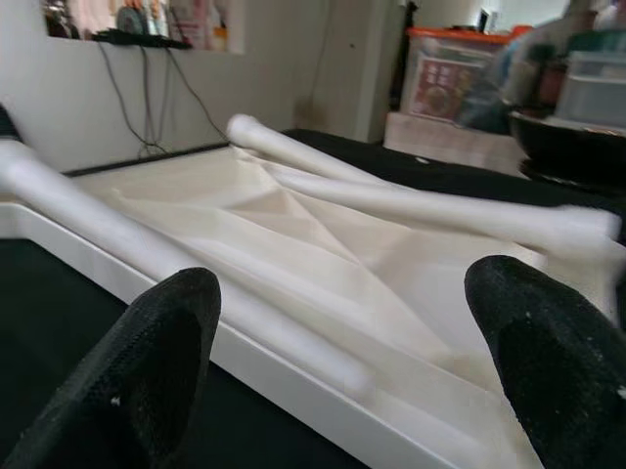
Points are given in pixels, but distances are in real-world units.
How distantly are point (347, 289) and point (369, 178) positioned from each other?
0.213m

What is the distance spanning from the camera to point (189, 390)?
78 millimetres

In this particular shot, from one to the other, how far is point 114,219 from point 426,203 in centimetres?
28.3

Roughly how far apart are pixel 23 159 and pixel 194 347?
0.370 metres

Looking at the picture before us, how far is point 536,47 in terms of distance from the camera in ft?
3.494

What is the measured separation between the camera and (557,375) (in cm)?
6.8

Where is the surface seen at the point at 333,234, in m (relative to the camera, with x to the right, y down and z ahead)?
(0.019, 0.002, 0.373)

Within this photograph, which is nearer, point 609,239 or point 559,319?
point 559,319

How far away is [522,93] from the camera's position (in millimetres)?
1101

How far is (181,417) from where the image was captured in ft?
0.243

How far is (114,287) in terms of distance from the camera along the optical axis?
0.945 feet

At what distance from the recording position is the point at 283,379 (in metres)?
0.207

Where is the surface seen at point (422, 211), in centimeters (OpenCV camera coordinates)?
(11.0, -2.0, 40.1)

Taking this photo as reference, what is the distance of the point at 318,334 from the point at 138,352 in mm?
166

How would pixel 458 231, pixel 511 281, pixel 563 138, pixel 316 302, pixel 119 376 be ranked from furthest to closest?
1. pixel 563 138
2. pixel 458 231
3. pixel 316 302
4. pixel 511 281
5. pixel 119 376

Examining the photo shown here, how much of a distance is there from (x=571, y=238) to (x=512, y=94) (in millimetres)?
931

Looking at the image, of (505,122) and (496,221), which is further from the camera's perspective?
(505,122)

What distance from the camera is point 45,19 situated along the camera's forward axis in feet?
3.950

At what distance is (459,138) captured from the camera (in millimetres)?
1182

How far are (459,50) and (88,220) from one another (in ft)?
3.805

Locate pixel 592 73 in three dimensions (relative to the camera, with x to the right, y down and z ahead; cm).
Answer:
(56.5, -31.9, 80.2)

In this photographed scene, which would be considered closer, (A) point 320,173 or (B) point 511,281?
(B) point 511,281

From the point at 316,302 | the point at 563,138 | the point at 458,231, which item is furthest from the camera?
the point at 563,138
